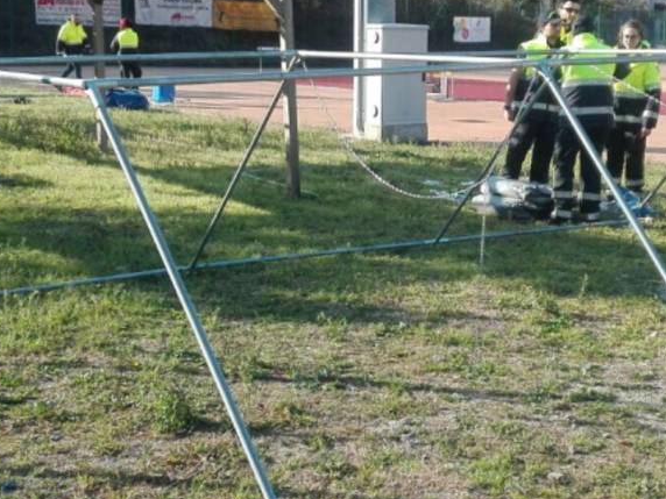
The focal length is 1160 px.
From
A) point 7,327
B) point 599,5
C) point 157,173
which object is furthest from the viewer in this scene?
point 599,5

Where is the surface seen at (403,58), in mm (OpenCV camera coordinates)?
(409, -1105, 6710)

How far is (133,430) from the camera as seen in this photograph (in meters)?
5.34

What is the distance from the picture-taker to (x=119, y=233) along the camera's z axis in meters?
9.39

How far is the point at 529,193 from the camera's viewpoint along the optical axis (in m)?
9.98

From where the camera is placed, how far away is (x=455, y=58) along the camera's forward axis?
6.38 m

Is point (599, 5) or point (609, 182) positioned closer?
point (609, 182)

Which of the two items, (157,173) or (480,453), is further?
(157,173)

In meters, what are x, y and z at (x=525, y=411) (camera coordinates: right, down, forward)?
(0.95, 0.80, 5.65)

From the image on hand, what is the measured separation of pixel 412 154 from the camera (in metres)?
14.9

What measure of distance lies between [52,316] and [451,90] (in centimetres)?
2078

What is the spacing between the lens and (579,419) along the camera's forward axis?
5.54 metres

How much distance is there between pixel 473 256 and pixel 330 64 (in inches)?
854

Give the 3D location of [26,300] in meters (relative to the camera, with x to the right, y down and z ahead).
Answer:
(-1.88, 0.32, 7.27)

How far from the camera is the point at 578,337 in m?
6.81

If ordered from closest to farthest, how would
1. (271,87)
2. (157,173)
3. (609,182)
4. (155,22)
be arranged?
(609,182)
(157,173)
(271,87)
(155,22)

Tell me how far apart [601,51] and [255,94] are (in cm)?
1837

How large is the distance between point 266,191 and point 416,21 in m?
33.0

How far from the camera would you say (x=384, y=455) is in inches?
201

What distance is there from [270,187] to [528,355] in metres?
5.67

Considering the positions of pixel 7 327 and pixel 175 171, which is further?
pixel 175 171

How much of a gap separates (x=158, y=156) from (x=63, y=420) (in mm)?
8744

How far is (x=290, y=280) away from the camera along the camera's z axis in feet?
26.2
